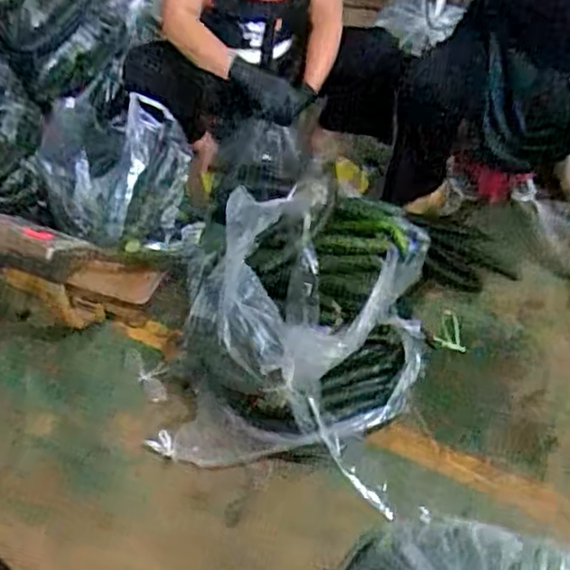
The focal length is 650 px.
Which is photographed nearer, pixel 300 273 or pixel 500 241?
pixel 300 273

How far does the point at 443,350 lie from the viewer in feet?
5.016

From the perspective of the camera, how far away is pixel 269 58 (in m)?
1.683

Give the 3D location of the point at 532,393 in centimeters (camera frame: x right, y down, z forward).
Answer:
(56.6, 24.9, 145.5)

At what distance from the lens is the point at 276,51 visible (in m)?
1.669

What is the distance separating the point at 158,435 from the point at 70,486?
0.694ft

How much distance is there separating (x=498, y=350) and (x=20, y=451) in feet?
3.626

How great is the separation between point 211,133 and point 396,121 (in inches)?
19.62

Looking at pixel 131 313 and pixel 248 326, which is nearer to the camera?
pixel 248 326

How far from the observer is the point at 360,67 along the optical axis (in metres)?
1.735

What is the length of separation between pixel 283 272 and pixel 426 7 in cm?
116.4

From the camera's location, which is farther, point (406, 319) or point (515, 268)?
point (515, 268)

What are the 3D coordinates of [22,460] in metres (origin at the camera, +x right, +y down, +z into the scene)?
(-0.569, 0.382, 1.396)

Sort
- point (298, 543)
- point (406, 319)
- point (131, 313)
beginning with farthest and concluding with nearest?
1. point (131, 313)
2. point (406, 319)
3. point (298, 543)

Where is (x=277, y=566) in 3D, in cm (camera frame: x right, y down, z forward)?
(-1.4, 54.7, 121.3)

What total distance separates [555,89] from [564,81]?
0.98 inches

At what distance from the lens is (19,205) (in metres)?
1.555

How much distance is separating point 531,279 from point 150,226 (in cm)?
94.3

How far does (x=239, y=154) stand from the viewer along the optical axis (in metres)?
1.848

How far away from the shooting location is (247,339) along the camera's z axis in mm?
1264

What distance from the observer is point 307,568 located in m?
1.201

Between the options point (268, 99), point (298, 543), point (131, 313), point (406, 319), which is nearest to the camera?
point (298, 543)

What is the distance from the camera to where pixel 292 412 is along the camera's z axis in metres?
1.291
